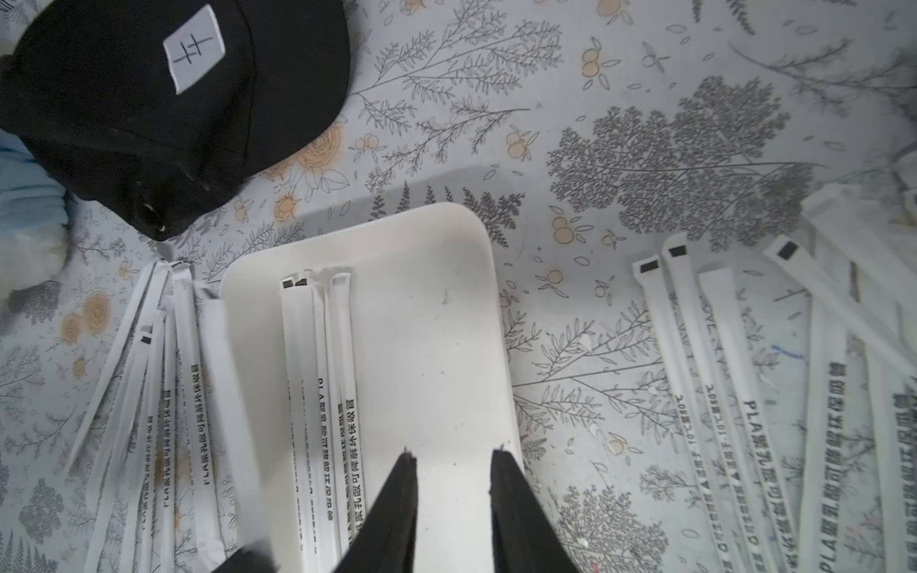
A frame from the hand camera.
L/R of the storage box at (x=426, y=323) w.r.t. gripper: Left
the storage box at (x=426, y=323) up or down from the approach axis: Down
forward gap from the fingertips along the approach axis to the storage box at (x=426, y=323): 0.118m
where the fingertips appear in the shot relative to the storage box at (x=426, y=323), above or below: Below
